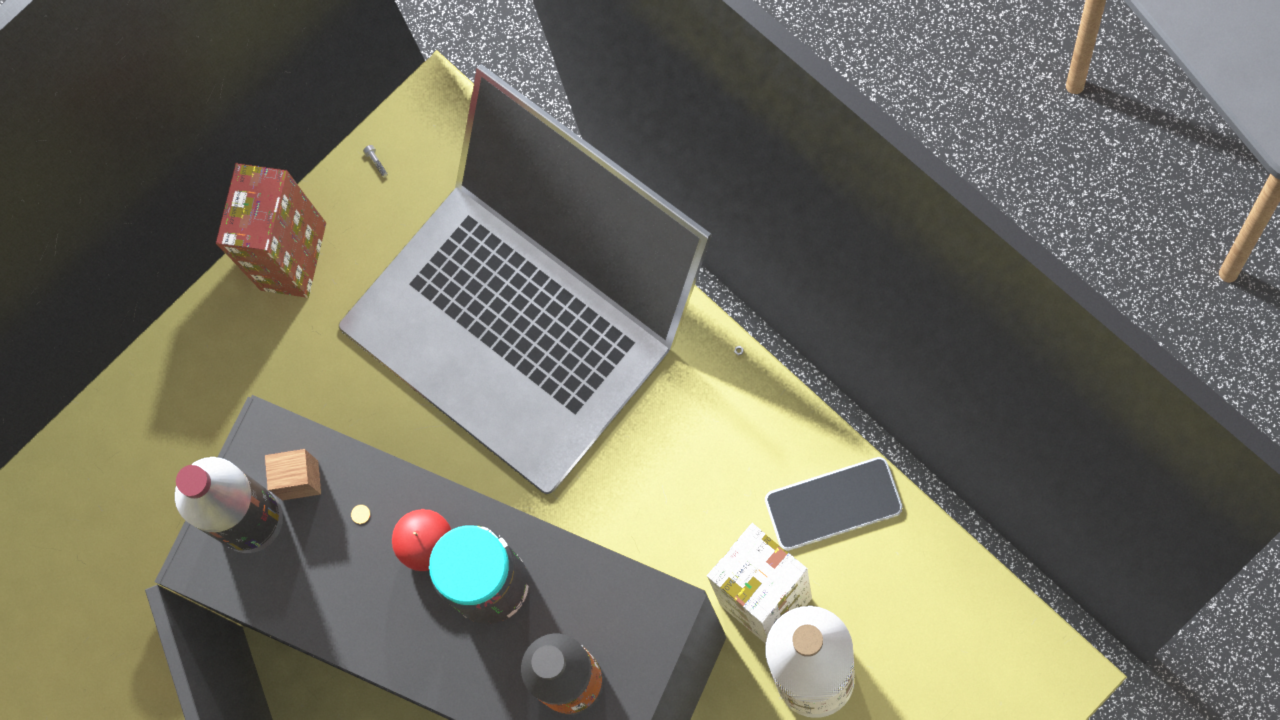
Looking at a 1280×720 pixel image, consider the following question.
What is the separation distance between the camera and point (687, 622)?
1999 mm

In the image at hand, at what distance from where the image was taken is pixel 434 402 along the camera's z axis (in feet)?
7.844

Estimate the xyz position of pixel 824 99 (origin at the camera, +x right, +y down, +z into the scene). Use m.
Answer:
(0.183, -0.259, 2.016)

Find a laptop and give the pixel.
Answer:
(533,289)

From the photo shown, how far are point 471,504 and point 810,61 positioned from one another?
55.9 centimetres

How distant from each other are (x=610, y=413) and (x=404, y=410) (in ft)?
0.815

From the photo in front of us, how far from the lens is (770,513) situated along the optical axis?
2316 mm

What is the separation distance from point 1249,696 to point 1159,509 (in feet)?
2.605

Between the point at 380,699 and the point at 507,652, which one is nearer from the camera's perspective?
the point at 507,652

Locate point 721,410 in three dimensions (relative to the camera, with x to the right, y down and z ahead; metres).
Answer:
(0.095, 0.059, 2.363)

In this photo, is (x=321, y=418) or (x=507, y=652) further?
(x=321, y=418)

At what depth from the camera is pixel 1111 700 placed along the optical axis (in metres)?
2.914

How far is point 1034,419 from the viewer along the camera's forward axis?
234.3 cm

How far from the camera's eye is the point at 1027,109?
317.2 centimetres

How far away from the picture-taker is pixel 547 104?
3.262 m

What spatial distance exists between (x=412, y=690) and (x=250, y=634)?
1.342 ft

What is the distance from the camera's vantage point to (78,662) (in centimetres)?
236.4

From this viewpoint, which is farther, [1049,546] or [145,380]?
[1049,546]
